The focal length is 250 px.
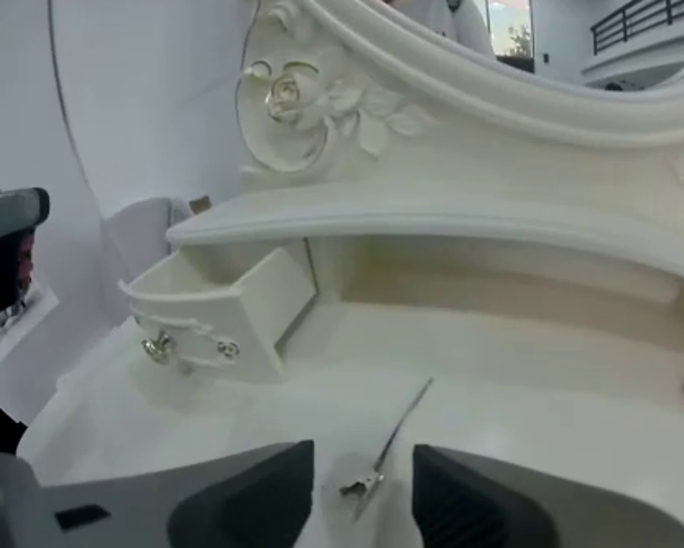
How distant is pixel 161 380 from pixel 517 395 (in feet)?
0.918

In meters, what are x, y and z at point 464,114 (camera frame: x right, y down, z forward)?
(0.100, -0.141, 0.188)

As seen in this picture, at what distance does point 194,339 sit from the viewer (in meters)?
0.148

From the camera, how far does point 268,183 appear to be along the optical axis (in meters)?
0.307

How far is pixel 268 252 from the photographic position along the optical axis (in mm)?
198

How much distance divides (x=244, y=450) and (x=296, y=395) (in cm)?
4.8

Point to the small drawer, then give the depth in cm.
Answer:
[219,311], 13.1 cm

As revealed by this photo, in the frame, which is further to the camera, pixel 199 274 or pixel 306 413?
pixel 199 274

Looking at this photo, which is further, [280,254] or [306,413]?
[280,254]

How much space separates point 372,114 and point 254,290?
0.646 feet

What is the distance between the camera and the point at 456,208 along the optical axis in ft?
0.475

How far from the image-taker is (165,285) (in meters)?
0.222

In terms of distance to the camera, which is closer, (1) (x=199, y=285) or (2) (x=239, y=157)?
(1) (x=199, y=285)

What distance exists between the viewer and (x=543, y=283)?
0.207 m

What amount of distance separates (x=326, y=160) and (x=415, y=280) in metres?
0.158

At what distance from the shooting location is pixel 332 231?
159 mm

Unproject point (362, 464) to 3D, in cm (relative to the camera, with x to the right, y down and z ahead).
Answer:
(0.9, 9.8, 10.4)

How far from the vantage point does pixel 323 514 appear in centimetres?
8.5
